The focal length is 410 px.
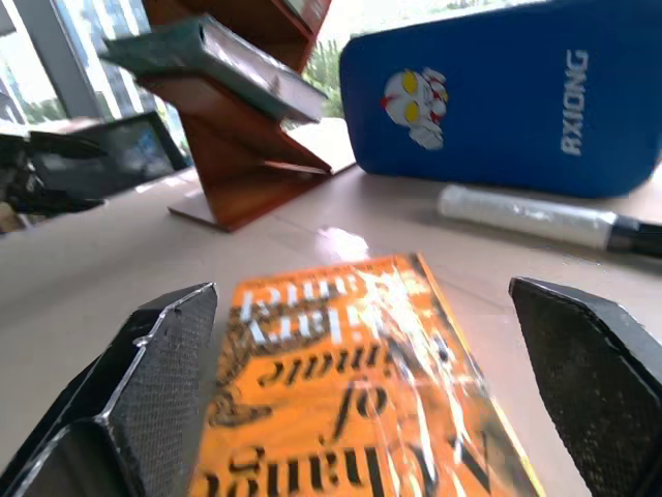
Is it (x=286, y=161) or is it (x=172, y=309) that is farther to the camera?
(x=286, y=161)

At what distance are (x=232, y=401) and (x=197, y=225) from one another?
0.328m

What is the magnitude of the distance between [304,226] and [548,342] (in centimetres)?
37.5

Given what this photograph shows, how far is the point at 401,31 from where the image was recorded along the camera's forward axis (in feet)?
1.367

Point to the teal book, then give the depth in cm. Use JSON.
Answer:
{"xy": [206, 58], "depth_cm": 37.0}

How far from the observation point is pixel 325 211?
477 mm

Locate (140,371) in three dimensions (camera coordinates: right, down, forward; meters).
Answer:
(-0.029, 0.019, 0.064)

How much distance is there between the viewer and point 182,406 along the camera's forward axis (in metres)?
0.079

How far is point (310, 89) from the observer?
471 millimetres

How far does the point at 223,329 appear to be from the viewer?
11.48 inches

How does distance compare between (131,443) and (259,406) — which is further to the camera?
(259,406)

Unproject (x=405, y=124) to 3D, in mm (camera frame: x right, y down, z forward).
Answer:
(92, -142, 468)

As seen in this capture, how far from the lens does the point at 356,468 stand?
16.9 cm

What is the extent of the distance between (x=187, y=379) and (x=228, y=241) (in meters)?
0.372

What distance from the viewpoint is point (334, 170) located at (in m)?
0.585

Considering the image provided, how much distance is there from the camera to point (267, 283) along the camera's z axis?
0.312 m

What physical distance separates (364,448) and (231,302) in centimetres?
18.4

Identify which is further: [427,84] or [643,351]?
[427,84]
